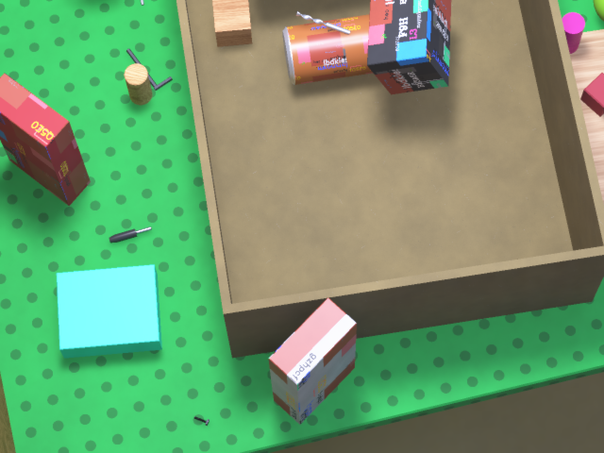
**Question:** Tell me the distance from the viewpoint to the box located at (109, 311). I need it in centimeters. Round it. Use a full sentence.
**Answer:** The distance from the camera to the box located at (109, 311) is 198 cm.

**Question:** Please report the distance between the lens and the cylinder located at (573, 29). I need it in centimeters. Round it. Tell me briefly.
**Answer:** The cylinder located at (573, 29) sits 206 cm from the camera.

**Question:** How far does the camera sit from the spot at pixel (322, 113)? I need it in centimeters. Round it. Use a full sentence.
**Answer:** The image puts the spot at pixel (322, 113) at a depth of 209 cm.

**Question:** What distance separates the cylinder located at (573, 29) from the spot at pixel (545, 209)? I need it in centimeters. Round it. Use a full sentence.
**Answer:** As the crow flies, the cylinder located at (573, 29) to the spot at pixel (545, 209) is 20 cm.

**Question:** How far off is the spot at pixel (322, 273) from whoever took this picture? I need it in centimeters. Round it. Use a full sentence.
**Answer:** Along the camera's viewing axis, the spot at pixel (322, 273) is 203 cm out.

**Question:** Could you estimate how far the spot at pixel (545, 209) is from the camera? I need it in centimeters. Round it. Use a full sentence.
**Answer:** The spot at pixel (545, 209) is at a depth of 205 cm.

**Question:** Let me check the distance from the spot at pixel (322, 273) to the box located at (109, 311). I need it in centimeters. Round it. Use a full sentence.
**Answer:** The estimated distance from the box located at (109, 311) to the spot at pixel (322, 273) is 24 cm.

**Question:** I want to know how far the spot at pixel (97, 273) is from the camera. I need it in centimeters. Round it. Use a full sentence.
**Answer:** The scene depth at the spot at pixel (97, 273) is 200 cm.

